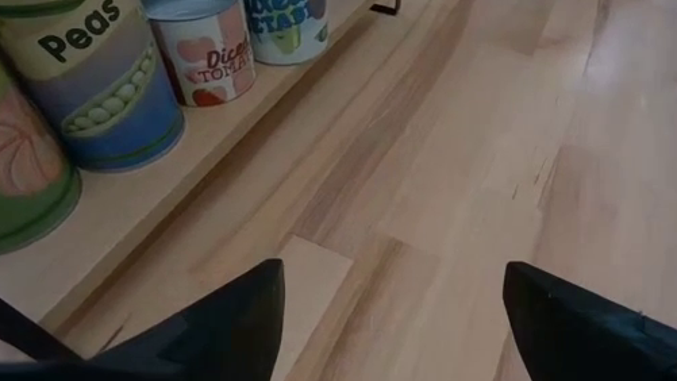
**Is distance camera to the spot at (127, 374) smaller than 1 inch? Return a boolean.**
false

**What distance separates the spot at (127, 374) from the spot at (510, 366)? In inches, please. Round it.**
about 8 inches

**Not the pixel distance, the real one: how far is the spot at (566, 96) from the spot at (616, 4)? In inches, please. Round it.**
about 8 inches

